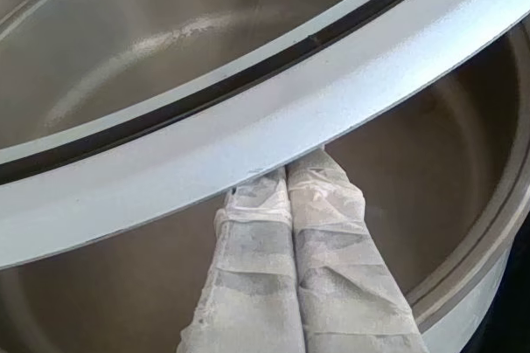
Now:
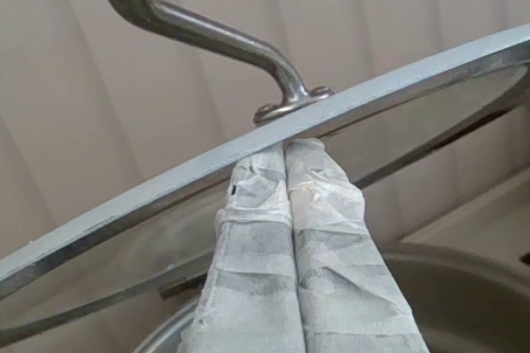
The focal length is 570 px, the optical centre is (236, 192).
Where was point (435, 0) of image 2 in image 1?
out of view
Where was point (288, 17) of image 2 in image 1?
out of view
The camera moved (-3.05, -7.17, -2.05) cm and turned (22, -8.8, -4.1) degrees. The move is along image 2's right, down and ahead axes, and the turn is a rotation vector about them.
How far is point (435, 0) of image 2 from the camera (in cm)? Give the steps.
In image 1: out of view, so can't triangulate
Estimated depth ≈ 50.6 cm
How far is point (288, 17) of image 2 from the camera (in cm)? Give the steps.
In image 1: out of view, so can't triangulate
Estimated depth ≈ 45.6 cm
